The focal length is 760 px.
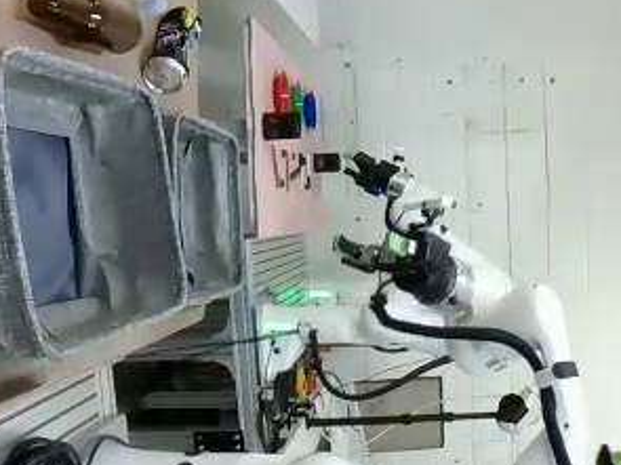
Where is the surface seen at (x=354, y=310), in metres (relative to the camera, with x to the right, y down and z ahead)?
(0.125, 0.220, 2.153)

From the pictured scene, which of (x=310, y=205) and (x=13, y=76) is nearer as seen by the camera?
(x=13, y=76)

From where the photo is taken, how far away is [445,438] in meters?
3.239

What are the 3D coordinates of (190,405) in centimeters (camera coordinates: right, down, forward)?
(-37.6, 53.0, 230.7)

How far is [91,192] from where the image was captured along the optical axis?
29.70 inches

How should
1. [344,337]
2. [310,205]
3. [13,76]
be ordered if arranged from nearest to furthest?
1. [13,76]
2. [344,337]
3. [310,205]

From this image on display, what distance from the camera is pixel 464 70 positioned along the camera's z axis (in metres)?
3.188

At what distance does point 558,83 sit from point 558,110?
0.120 meters

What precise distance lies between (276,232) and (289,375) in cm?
42.8

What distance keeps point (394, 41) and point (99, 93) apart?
8.823 ft

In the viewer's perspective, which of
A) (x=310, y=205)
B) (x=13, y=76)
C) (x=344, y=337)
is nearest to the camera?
(x=13, y=76)

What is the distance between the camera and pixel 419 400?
113.77 inches

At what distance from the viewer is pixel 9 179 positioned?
47.5cm

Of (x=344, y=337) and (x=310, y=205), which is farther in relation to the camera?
(x=310, y=205)

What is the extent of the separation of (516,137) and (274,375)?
1.649m

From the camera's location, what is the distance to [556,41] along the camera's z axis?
3.124 metres

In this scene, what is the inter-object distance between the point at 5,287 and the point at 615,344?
10.296 ft

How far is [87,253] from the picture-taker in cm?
75.2

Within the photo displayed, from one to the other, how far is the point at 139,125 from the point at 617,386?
9.768ft

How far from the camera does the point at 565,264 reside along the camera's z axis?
318.0 centimetres

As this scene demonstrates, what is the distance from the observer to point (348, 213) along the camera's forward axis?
3.212 m

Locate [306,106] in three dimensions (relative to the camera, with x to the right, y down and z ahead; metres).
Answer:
(-0.017, -0.436, 2.611)
